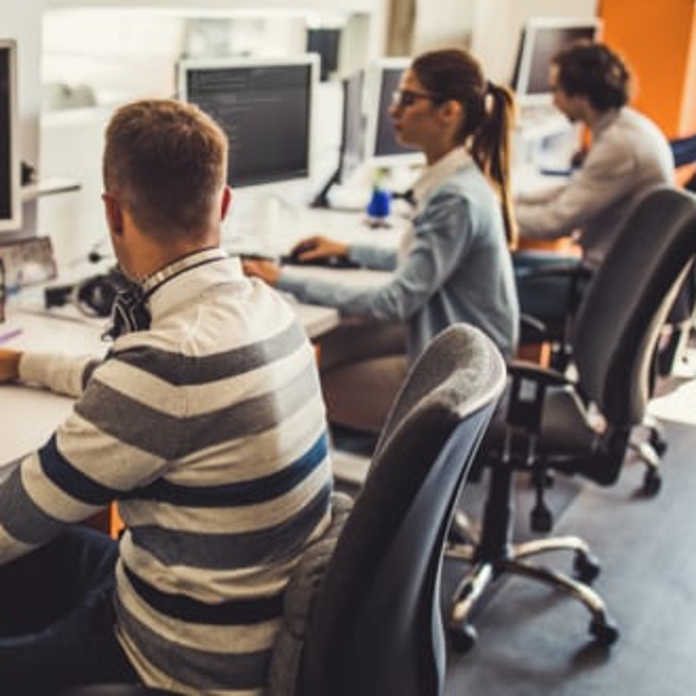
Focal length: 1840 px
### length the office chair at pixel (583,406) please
3.9 ft

